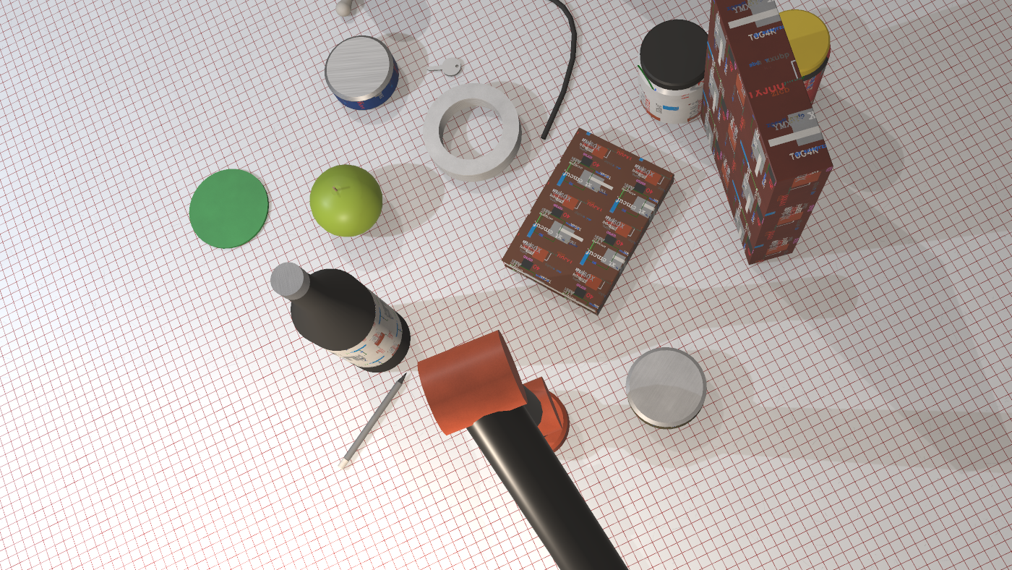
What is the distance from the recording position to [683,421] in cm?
108.7

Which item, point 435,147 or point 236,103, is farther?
point 236,103

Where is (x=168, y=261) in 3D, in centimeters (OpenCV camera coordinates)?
(-40.6, -2.8, 125.0)

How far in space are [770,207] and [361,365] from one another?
46.7 cm

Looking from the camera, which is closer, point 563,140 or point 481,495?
point 481,495

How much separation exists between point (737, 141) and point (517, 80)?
0.334 metres

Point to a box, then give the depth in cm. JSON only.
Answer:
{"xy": [761, 127], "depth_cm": 88.5}

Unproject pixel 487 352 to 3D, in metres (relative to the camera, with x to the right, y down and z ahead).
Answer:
(-0.013, 0.046, 0.707)

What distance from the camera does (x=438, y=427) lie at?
1.156 metres

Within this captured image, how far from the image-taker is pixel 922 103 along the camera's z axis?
1160mm

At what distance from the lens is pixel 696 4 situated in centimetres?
122.6

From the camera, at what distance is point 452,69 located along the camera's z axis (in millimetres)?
1249

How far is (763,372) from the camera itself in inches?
44.03

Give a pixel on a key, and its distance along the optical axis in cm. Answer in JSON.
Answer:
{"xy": [448, 67], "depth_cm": 125.0}

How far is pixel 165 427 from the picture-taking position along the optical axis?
47.35 inches

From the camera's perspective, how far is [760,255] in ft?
3.663

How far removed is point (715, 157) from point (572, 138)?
0.162 m

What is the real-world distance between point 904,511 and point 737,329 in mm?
251

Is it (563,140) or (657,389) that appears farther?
(563,140)
